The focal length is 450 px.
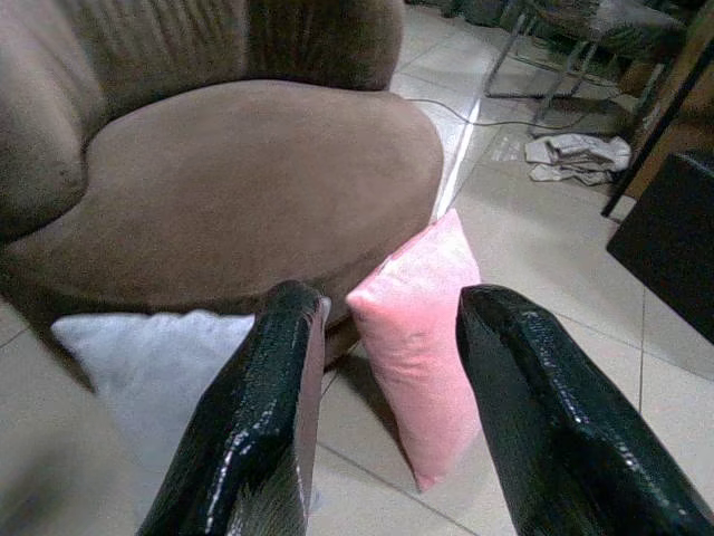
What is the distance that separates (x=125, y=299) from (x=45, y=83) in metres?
0.298

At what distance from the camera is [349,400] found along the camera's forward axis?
84.6cm

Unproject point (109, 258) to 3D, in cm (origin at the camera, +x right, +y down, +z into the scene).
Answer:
(-28.9, -0.8, 53.6)

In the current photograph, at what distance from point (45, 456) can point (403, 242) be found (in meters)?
0.684

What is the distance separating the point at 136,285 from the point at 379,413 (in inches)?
19.64

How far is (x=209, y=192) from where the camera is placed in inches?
23.57

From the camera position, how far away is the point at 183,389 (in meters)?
0.450

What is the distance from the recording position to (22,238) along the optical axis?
1.823 feet

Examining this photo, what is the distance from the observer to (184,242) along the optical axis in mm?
549

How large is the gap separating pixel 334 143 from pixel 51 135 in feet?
1.222

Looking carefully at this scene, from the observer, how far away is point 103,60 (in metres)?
0.722

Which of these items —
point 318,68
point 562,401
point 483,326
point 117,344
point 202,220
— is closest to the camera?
point 562,401

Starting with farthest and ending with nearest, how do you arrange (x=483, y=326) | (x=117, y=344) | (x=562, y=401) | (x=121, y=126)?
(x=121, y=126), (x=117, y=344), (x=483, y=326), (x=562, y=401)

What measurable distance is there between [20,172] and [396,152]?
51.1 cm

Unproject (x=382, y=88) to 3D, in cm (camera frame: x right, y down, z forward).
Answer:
(5.9, -38.4, 99.0)

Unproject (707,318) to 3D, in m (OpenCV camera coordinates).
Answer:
(0.849, 0.129, 1.090)

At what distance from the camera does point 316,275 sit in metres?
0.586

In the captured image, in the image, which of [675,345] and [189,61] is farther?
[675,345]

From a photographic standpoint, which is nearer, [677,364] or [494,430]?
[494,430]

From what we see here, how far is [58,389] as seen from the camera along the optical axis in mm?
814

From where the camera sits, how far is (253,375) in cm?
6.3

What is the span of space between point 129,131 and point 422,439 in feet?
2.220
